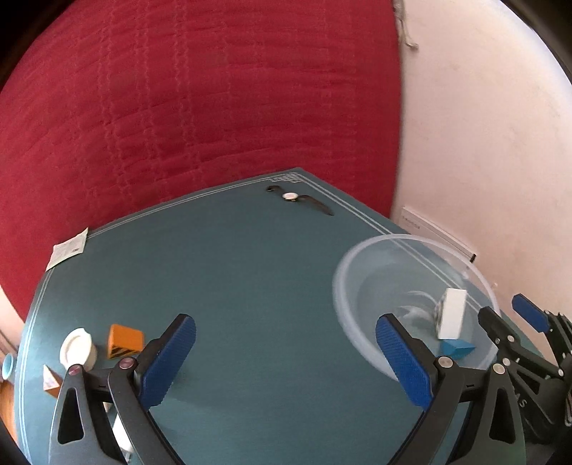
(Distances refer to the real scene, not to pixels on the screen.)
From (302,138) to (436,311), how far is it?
561 millimetres

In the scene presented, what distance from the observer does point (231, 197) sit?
0.482 metres

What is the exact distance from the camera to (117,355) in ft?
0.591

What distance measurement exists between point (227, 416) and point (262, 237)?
269mm

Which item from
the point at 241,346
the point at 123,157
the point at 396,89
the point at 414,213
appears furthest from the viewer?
the point at 414,213

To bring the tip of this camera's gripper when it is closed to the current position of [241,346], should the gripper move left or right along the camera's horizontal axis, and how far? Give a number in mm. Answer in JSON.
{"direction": "left", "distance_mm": 48}

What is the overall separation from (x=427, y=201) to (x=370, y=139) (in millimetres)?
355

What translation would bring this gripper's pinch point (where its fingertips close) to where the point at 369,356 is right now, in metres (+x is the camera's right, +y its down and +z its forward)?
(0.069, 0.054, 0.030)

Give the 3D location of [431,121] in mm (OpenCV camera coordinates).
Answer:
(551, -494, 599)

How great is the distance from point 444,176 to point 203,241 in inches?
33.26

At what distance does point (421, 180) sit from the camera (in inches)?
29.99

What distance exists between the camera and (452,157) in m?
0.585

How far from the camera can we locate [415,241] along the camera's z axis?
28.6 centimetres

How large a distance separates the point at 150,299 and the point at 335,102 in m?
0.689

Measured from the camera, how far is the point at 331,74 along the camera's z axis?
0.495 metres

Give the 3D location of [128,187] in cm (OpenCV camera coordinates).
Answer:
(-40.0, -15.8, 43.4)

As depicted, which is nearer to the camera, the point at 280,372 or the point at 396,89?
the point at 280,372

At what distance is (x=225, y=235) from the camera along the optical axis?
1.208 feet

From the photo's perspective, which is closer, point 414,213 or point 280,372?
point 280,372

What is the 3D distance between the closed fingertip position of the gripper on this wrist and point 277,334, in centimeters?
10.6

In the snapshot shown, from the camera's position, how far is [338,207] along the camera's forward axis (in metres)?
0.429

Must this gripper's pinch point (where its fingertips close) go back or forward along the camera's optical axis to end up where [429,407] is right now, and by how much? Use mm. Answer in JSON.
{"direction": "back", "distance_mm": 88}

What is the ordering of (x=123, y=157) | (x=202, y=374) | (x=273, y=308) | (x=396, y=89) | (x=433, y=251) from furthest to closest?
(x=396, y=89), (x=123, y=157), (x=433, y=251), (x=273, y=308), (x=202, y=374)

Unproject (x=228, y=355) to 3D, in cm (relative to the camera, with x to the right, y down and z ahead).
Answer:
(-6.0, 10.7, 20.1)

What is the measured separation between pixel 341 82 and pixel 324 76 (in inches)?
2.68

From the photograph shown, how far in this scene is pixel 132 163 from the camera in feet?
1.350
